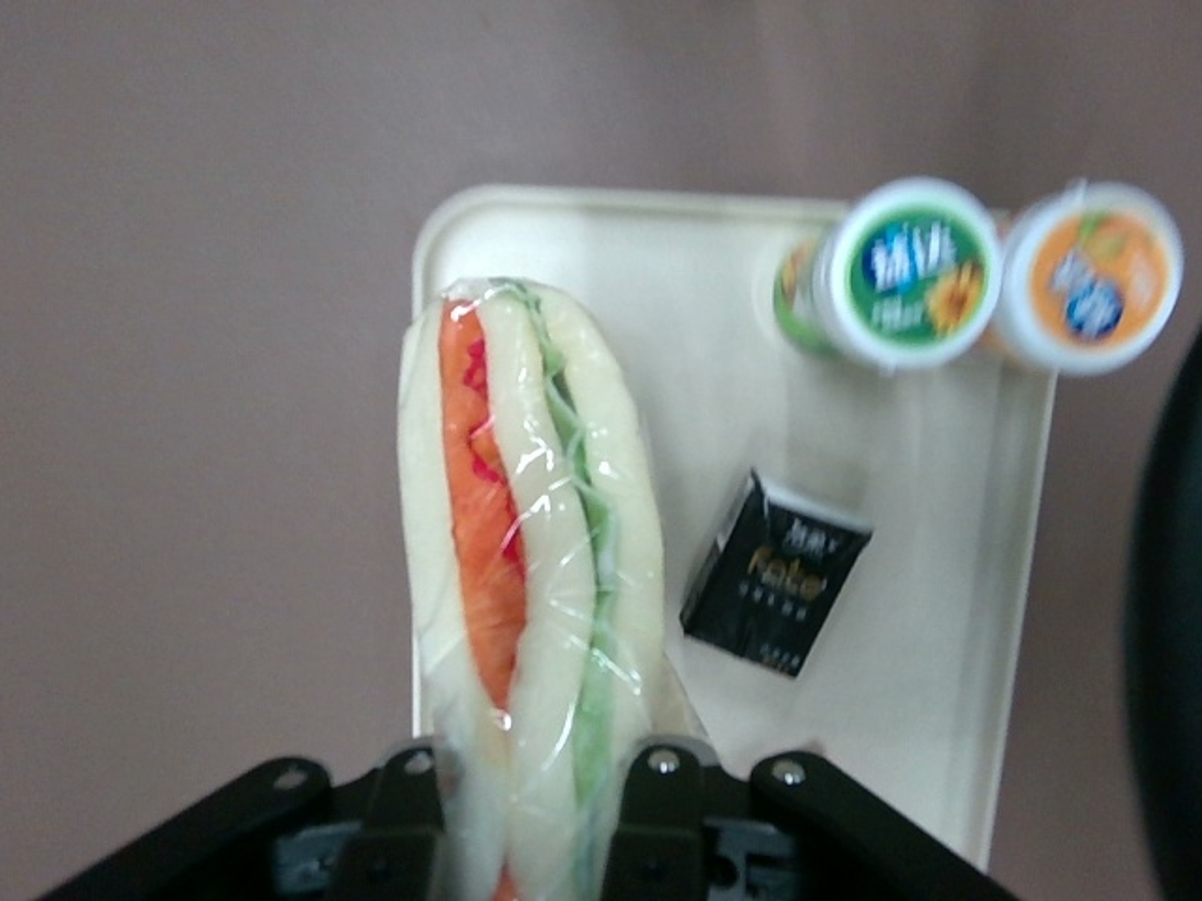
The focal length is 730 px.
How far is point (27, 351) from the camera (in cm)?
30.3
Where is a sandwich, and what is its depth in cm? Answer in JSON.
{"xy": [528, 564], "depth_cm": 13.5}
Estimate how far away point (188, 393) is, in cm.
30.7
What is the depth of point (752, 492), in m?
0.288
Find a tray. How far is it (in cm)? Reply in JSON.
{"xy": [938, 620], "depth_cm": 32.5}
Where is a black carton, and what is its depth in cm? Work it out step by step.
Location: (774, 573)
Opposite edges: (730, 654), (811, 501)
Size in the image = sqrt((811 - 730)^2 + (654 - 501)^2) = 173 px
Real size ≈ 7.1 cm
Depth = focal length * real size / size in the image = 730 * 7.1 / 173 = 30.0 cm
